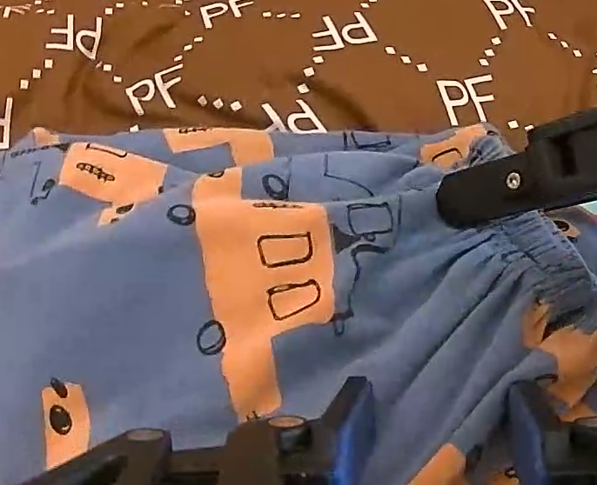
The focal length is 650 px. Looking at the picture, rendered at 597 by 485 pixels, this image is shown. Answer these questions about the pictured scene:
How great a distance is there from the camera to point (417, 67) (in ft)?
1.021

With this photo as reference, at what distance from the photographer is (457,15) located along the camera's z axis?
0.330 metres

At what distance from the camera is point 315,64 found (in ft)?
0.998

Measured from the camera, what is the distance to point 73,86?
32.0cm

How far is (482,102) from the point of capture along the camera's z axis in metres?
0.311

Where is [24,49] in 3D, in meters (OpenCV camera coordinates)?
(-0.149, -0.099, 0.312)

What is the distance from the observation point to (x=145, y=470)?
0.292 ft

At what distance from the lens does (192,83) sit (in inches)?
12.09

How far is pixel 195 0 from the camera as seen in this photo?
0.390 metres

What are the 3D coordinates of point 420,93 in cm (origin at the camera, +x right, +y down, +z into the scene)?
(5.8, -7.2, 30.4)

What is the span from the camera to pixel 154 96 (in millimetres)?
312

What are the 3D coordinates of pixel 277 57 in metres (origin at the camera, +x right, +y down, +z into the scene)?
(-0.013, -0.090, 0.312)
